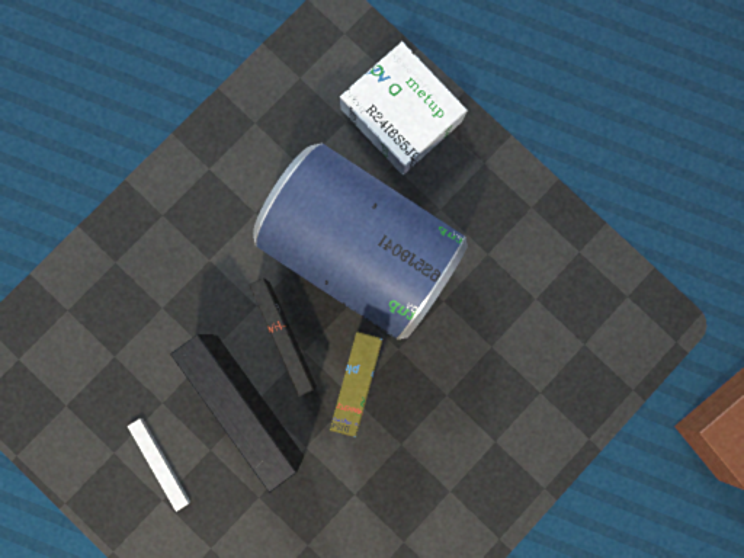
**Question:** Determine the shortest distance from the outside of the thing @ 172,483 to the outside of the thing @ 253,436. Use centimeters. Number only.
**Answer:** 5

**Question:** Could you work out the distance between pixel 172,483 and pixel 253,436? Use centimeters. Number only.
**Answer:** 8

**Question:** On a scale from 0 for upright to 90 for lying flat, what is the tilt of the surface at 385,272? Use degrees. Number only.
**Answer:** 73

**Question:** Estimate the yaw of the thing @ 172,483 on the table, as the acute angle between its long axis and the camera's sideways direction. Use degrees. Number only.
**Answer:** 59

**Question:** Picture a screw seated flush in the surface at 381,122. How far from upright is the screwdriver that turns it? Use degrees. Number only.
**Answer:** 0

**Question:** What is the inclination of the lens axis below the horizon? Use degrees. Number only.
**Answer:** 85

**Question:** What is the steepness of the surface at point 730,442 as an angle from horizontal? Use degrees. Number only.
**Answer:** 0

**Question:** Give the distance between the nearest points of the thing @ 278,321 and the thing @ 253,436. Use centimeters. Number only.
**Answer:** 2

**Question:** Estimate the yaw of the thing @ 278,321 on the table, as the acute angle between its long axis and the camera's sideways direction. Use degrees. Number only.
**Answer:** 65

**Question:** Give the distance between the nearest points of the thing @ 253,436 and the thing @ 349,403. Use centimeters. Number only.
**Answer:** 3

